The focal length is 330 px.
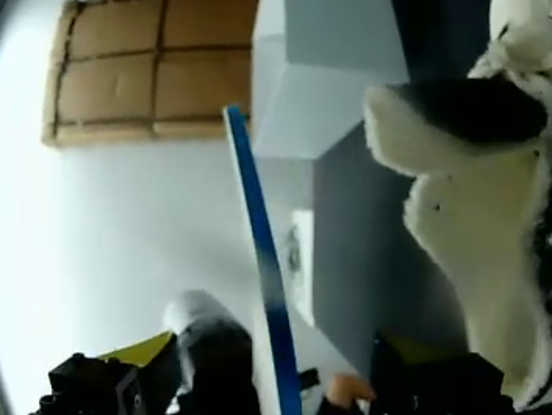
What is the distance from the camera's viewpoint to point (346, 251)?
54.0 centimetres

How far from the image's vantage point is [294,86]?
1.201ft

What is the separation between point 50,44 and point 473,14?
201.5 cm

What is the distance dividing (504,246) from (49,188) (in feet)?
5.86

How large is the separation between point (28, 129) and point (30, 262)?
2.316 feet

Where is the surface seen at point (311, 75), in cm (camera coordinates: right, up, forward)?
(3.9, 14.3, 34.1)

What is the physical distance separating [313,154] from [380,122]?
0.54 m

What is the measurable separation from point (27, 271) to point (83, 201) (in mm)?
527

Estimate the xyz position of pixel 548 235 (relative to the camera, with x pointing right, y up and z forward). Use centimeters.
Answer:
(9.6, -0.9, 8.8)

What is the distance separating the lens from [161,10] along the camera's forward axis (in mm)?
1367

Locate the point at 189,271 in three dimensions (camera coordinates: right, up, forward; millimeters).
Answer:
(-402, -297, 1493)

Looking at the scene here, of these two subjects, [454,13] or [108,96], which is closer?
[454,13]

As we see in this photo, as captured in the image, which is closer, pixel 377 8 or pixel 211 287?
pixel 377 8

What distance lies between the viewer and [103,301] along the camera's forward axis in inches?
56.17

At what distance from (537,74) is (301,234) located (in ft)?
4.32

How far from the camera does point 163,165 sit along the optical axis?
1481mm

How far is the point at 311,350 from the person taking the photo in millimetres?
1594

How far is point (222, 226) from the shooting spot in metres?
1.52

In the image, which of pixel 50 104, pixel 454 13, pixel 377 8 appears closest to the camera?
pixel 454 13

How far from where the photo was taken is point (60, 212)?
1.40 m

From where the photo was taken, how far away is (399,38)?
340mm

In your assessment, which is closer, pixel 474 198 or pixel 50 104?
pixel 474 198

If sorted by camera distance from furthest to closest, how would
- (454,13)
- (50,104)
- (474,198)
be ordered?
1. (50,104)
2. (454,13)
3. (474,198)
